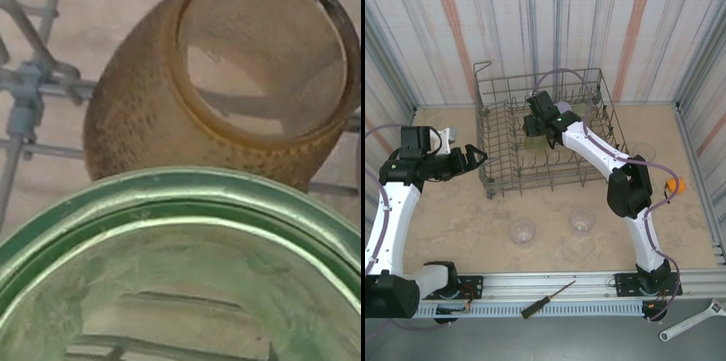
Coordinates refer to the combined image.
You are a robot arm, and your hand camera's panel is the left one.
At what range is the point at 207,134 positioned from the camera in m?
0.145

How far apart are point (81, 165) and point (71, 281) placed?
0.180m

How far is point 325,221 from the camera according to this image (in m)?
0.097

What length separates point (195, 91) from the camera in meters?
0.145

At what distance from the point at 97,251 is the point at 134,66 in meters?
0.072

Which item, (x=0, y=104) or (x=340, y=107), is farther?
(x=0, y=104)

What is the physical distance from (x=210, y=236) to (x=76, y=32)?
0.708 ft

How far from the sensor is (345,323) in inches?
3.87

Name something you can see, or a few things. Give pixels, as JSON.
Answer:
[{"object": "yellow-green cup", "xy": [187, 289]}, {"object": "amber cup", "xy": [226, 79]}]

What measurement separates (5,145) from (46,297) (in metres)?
0.186

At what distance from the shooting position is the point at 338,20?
15.4 centimetres

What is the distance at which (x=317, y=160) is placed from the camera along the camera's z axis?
154mm

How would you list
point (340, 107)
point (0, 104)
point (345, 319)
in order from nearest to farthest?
point (345, 319)
point (340, 107)
point (0, 104)

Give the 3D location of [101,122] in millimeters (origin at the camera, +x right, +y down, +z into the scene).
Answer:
(-22, -16, 181)

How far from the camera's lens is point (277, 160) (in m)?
0.146

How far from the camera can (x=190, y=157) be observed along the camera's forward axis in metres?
0.151

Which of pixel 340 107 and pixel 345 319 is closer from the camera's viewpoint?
pixel 345 319

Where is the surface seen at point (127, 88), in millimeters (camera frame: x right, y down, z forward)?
(-14, -24, 165)
